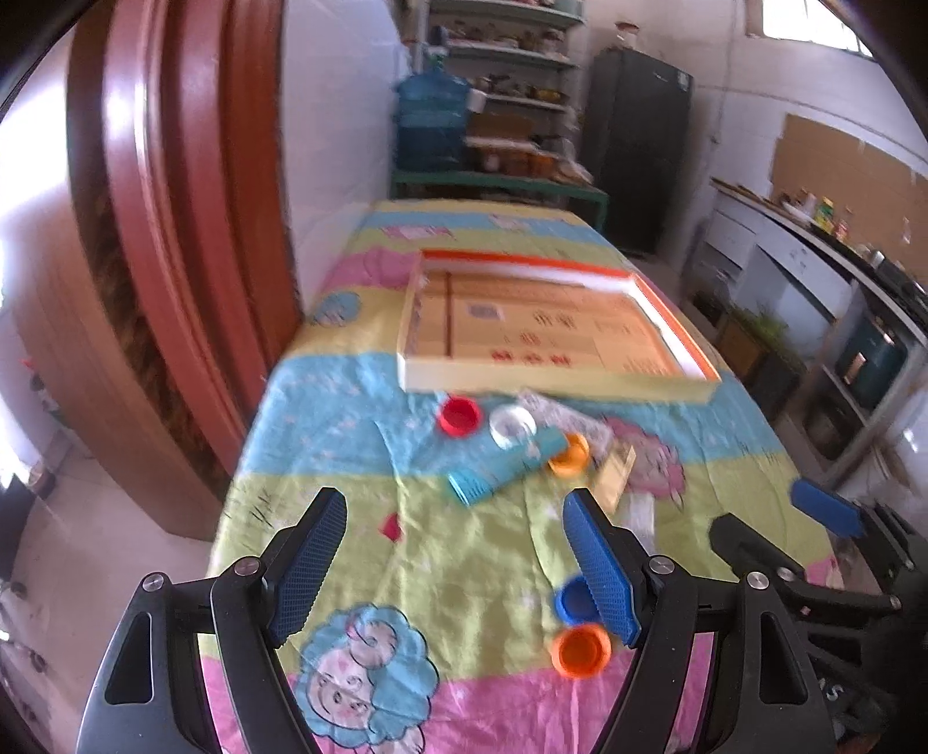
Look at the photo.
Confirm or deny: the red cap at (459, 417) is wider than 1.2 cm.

yes

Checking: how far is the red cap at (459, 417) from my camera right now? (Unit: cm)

26 cm

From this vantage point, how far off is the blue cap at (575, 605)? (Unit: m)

0.16 m

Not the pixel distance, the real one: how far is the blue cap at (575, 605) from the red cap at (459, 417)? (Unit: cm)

15 cm

